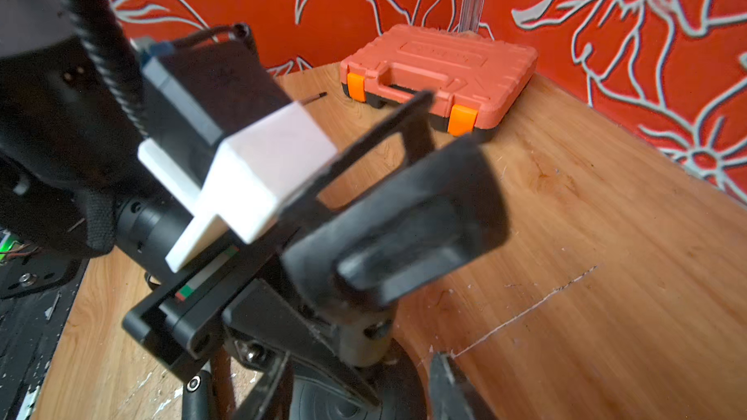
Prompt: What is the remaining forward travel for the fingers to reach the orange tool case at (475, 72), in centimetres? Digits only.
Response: 38.6

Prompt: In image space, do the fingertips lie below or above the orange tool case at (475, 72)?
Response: below

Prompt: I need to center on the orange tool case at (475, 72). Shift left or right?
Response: right

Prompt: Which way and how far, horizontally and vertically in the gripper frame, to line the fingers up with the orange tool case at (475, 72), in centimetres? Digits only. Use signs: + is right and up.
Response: 16.3, 7.7

